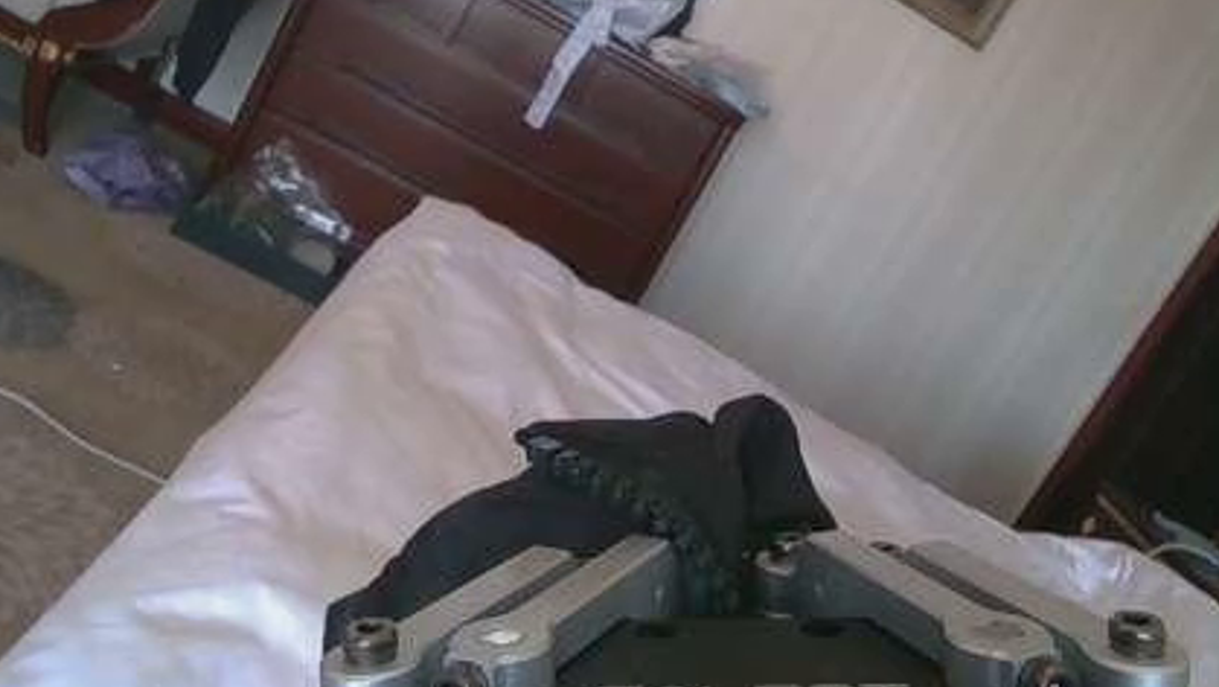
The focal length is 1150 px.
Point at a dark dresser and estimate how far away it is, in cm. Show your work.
Pixel: (405, 68)
Opposite edges: (285, 28), (670, 240)
Size in pixels = √((670 - 285)² + (240 - 28)²) = 440 px
Actual size ≈ 113.7 cm
Depth = focal length · actual size / size in pixels = 1150 · 113.7 / 440 = 297.2 cm
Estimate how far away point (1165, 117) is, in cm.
360.5
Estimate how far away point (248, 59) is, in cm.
304.3
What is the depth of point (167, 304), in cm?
233.9
